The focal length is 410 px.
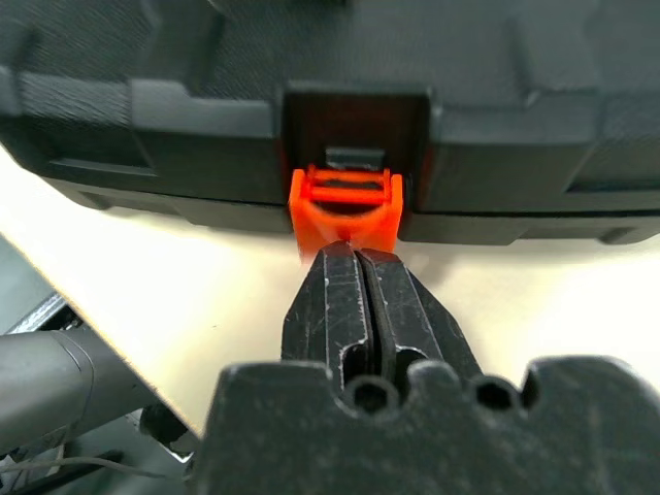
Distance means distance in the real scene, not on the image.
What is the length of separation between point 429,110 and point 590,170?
3.7cm

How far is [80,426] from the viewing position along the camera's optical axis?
1.095 ft

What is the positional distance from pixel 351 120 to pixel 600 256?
10.3 centimetres

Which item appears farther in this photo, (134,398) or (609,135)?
(134,398)

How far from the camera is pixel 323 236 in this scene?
0.10 meters

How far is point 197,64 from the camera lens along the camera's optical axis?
8.7 centimetres

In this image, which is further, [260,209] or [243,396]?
[260,209]

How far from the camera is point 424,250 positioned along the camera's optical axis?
13.9 centimetres

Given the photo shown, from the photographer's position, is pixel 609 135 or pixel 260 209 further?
pixel 260 209

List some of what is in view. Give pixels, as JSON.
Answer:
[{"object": "black tool case", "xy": [340, 93]}]

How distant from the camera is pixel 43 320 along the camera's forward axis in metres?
0.67

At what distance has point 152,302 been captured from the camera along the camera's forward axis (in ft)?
0.44

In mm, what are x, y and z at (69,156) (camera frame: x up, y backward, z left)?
(22, -99, 63)

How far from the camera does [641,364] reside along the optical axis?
0.400 ft

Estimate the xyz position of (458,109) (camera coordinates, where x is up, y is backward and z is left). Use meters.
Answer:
(0.027, -0.080, -0.026)

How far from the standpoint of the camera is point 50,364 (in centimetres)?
30.8

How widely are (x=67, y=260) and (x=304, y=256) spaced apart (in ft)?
0.29

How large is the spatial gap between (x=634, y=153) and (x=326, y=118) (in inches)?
2.47
